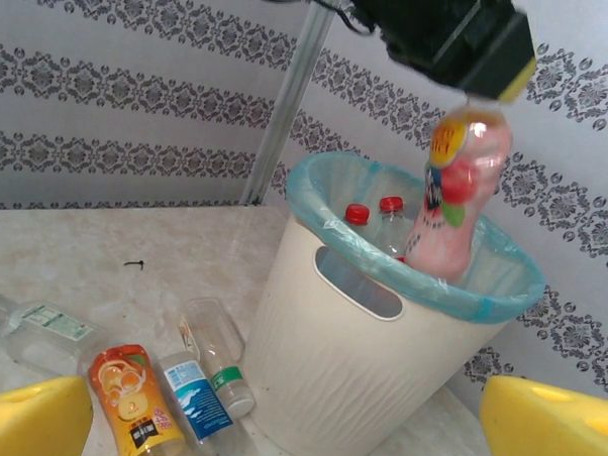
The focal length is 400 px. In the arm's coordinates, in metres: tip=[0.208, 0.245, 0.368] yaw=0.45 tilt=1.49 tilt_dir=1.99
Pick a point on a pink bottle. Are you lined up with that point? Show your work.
Pink bottle: pixel (462, 192)
Spot straight below the gripper: below the picture
Gap right in the picture ≈ 0.160 m
Gap up in the picture ≈ 0.251 m
Picture right, in the arm's axes = (cos(yaw), sin(yaw)) = (cos(0.45), sin(0.45)) = (0.900, 0.435)
Picture up, in the arm's axes = (-sin(yaw), cos(yaw)) = (-0.435, 0.900)
Move = gap right · picture right + gap up · picture up = 0.160 · (0.900, 0.435) + 0.251 · (-0.435, 0.900) = (0.035, 0.295) m
Target = tip + move = (0.208, 0.245) + (0.035, 0.295) = (0.243, 0.540) m
Length of the move = √(0.035² + 0.295²) = 0.297 m
Lined up (within 0.02 m)? 0.297 ≥ 0.02, so no
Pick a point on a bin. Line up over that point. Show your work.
Bin: pixel (366, 333)
Spot straight below the gripper: below the picture
Gap right in the picture ≈ 0.124 m
Gap up in the picture ≈ 0.200 m
Picture right, in the arm's axes = (cos(yaw), sin(yaw)) = (cos(0.45), sin(0.45)) = (0.900, 0.435)
Picture up, in the arm's axes = (-sin(yaw), cos(yaw)) = (-0.435, 0.900)
Move = gap right · picture right + gap up · picture up = 0.124 · (0.900, 0.435) + 0.200 · (-0.435, 0.900) = (0.025, 0.234) m
Target = tip + move = (0.208, 0.245) + (0.025, 0.234) = (0.233, 0.479) m
Length of the move = √(0.025² + 0.234²) = 0.235 m
Lined up before moving (within 0.02 m)? 0.235 ≥ 0.02, so no
